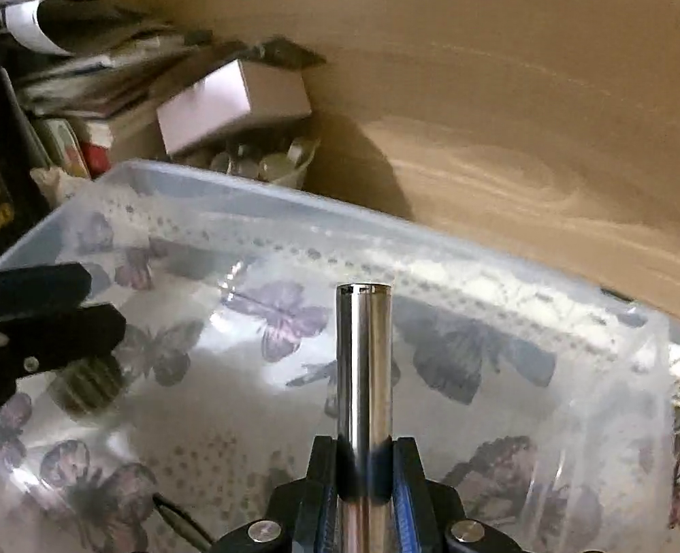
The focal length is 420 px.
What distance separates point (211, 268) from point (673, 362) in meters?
0.271

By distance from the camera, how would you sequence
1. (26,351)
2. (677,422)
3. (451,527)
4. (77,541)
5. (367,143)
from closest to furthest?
(451,527) < (26,351) < (77,541) < (677,422) < (367,143)

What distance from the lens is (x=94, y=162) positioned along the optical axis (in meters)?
0.239

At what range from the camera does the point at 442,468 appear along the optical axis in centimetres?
15.0

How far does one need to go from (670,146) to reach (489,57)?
0.379 feet

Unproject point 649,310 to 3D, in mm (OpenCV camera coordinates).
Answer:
(106, 7, 116)

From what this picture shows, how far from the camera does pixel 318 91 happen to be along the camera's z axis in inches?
10.57

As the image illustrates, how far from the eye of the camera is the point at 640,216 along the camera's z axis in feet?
0.694

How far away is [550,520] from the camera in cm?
12.9

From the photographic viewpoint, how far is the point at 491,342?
195mm

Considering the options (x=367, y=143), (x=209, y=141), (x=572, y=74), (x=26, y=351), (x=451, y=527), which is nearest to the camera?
(x=451, y=527)

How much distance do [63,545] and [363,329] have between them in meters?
0.154

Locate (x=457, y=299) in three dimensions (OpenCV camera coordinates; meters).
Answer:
(0.061, 0.011, 0.214)

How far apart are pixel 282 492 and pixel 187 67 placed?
227 millimetres

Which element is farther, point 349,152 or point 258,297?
point 349,152

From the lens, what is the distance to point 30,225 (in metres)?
0.246

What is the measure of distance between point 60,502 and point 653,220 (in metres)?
0.353

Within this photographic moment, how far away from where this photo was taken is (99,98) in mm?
205

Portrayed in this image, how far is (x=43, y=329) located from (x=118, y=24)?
26.6cm

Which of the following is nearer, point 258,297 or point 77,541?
point 77,541

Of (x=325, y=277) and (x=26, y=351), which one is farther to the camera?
(x=325, y=277)

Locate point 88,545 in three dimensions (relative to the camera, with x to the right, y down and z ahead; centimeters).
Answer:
(-10.5, 10.2, 12.2)

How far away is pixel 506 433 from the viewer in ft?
0.529
